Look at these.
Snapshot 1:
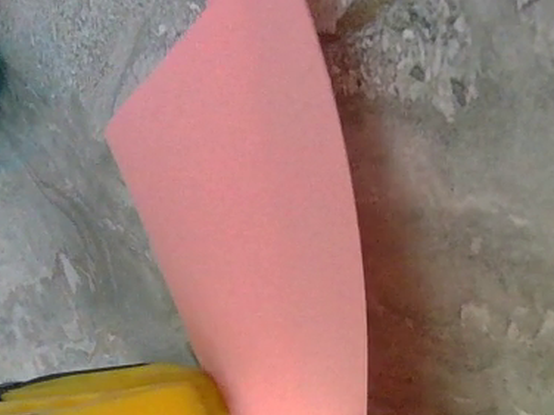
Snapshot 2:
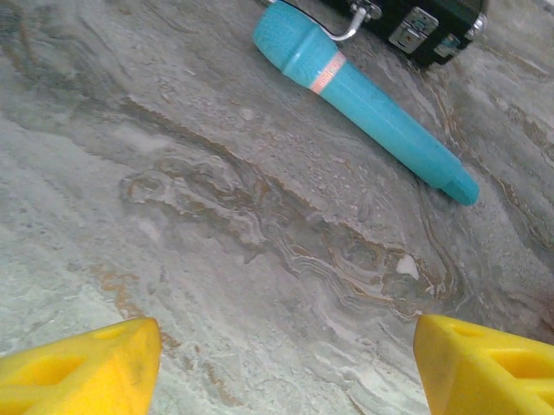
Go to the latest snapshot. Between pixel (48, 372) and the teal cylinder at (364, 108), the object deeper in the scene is the teal cylinder at (364, 108).
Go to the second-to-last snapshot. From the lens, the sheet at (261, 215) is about 0.111 m away.
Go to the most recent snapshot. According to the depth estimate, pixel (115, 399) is 0.070 m from the camera.
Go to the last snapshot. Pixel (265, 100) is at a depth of 0.277 m.
